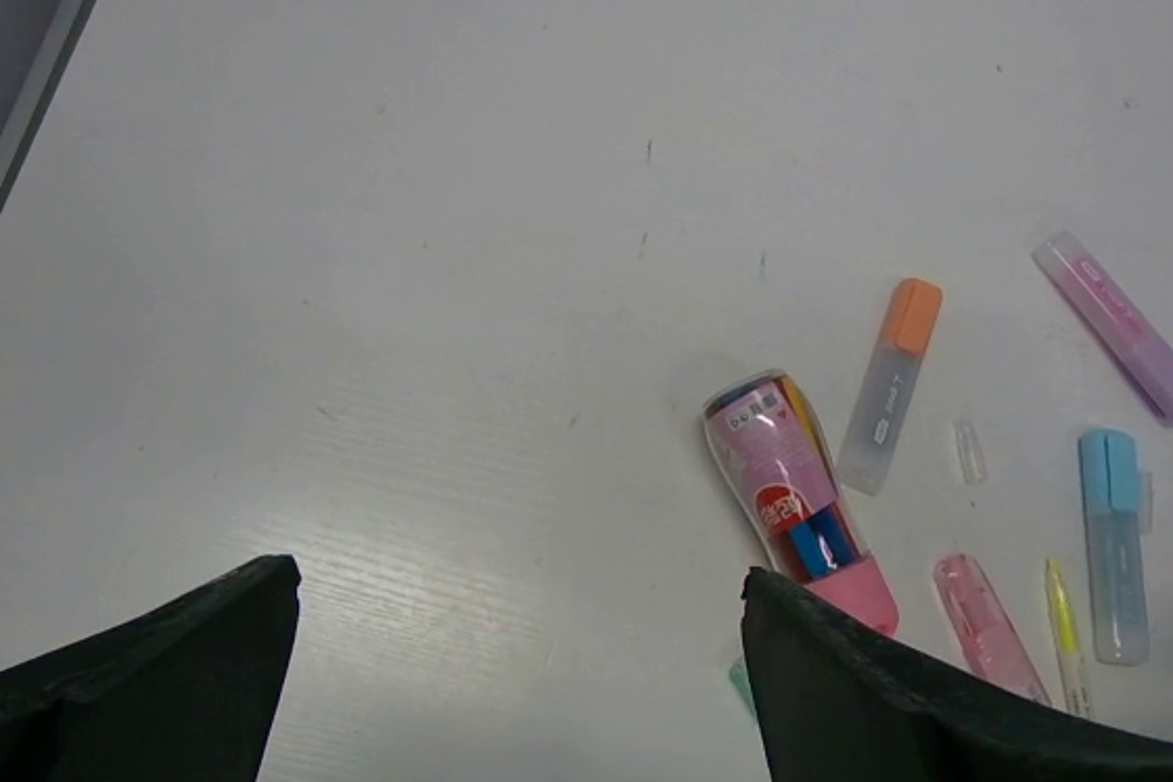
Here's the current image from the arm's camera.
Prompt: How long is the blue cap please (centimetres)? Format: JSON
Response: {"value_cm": 4.3}

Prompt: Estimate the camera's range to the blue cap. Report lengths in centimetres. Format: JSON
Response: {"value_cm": 40.9}

